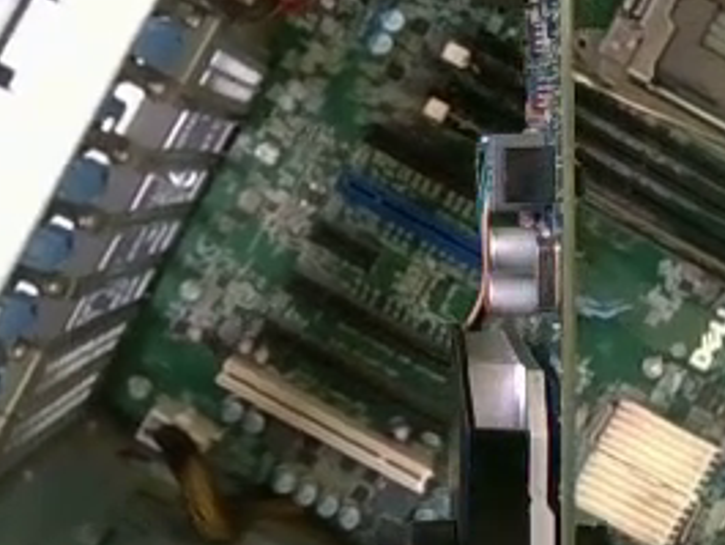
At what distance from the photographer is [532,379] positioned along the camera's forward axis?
0.478ft

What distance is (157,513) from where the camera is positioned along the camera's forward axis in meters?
0.367

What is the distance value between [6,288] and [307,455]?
0.565 feet

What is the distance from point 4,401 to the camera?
0.302 meters

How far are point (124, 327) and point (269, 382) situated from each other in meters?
0.056

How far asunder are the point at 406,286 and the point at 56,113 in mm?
177

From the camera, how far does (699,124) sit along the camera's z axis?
0.388 m

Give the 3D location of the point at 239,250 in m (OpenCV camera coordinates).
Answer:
(-0.045, -0.008, 0.404)

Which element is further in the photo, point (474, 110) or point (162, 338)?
point (162, 338)

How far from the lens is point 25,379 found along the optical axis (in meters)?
0.302

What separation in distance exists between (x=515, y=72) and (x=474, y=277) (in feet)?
0.251

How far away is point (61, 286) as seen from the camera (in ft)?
0.978

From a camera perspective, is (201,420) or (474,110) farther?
(201,420)

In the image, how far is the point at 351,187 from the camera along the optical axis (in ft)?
1.282

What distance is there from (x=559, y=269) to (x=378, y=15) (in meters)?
0.260

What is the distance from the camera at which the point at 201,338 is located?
0.405 metres

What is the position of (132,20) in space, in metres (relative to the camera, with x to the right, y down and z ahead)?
(-0.052, -0.058, 0.249)

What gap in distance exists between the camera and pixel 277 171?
1.315 ft

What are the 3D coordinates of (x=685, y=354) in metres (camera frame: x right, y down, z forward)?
(0.121, 0.031, 0.399)

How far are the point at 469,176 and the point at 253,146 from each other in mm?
80
